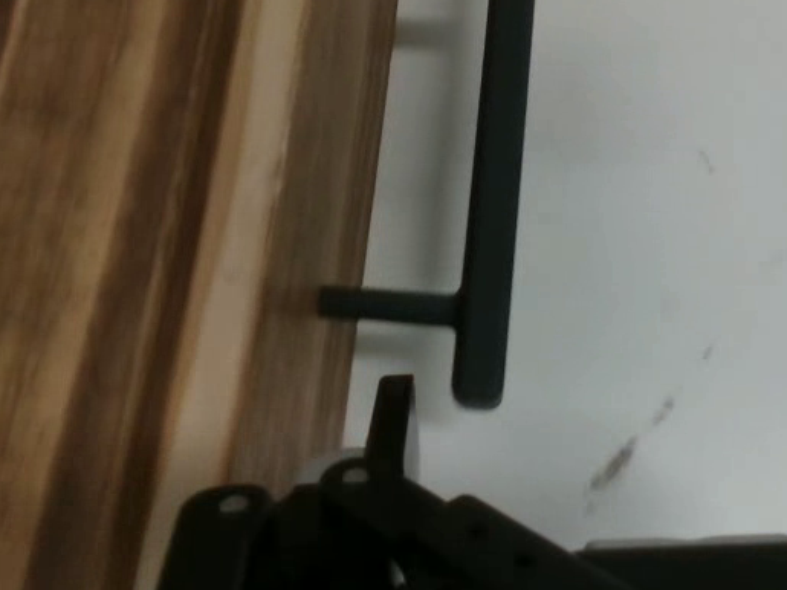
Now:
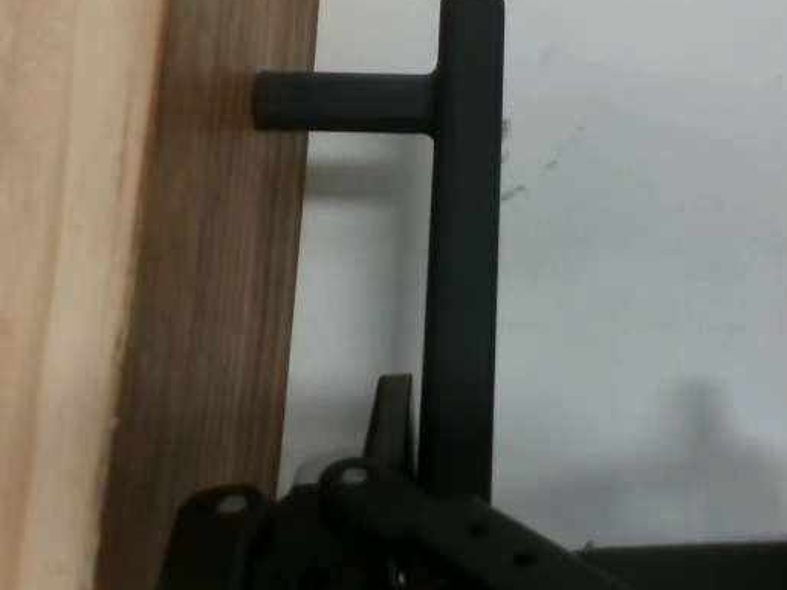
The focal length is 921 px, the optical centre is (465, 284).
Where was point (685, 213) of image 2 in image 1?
out of view
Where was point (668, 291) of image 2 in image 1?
out of view
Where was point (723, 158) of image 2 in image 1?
out of view
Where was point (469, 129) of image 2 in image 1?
out of view
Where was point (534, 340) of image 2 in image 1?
out of view
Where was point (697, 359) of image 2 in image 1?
out of view
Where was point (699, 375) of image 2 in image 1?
out of view
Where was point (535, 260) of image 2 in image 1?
out of view
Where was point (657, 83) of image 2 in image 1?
out of view
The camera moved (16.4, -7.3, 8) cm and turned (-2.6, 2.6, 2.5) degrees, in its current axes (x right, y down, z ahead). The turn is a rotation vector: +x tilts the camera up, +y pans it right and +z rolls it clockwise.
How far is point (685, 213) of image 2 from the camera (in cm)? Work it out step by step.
In image 1: out of view, so can't triangulate
Depth by eye ~ 25.7 cm
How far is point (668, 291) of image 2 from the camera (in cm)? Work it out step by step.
In image 1: out of view, so can't triangulate
Depth by eye ~ 25.1 cm
